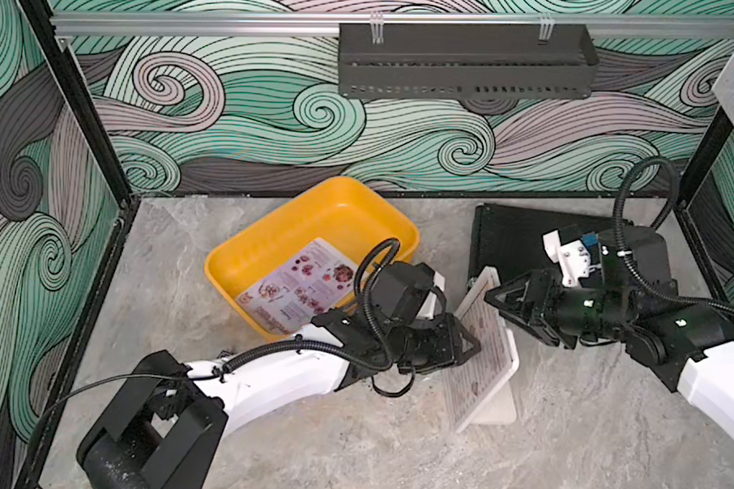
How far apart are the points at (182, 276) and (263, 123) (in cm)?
33.4
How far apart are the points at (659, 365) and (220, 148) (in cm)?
90.0
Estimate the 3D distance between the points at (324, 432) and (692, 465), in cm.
55.3
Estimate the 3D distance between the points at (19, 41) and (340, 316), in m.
0.709
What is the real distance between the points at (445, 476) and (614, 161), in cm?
74.0
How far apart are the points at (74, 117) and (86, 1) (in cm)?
22.8
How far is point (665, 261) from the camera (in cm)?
59.9
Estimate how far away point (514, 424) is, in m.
0.909
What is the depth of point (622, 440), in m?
0.906
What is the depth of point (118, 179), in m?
1.216
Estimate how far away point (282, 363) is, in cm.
56.2
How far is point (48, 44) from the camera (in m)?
0.988
